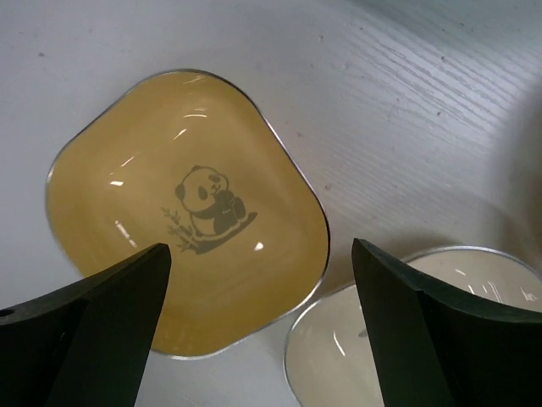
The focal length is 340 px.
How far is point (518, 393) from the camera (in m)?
0.054
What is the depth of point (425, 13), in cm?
17.0
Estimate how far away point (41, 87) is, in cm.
21.2
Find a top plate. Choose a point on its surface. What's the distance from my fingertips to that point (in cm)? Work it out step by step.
Where the fingertips would meet: pixel (260, 249), depth: about 14.9 cm
Top plate: pixel (181, 167), depth: about 20.5 cm
Forward = object depth - fingertip depth = 20.5 - 14.9 = 5.6 cm
Right of the fingertips: about -5.1 cm
Down from the fingertips: about -4.3 cm
Total distance = sqrt(forward^2 + right^2 + down^2) = sqrt(5.6^2 + (-5.1)^2 + (-4.3)^2) = 8.7 cm
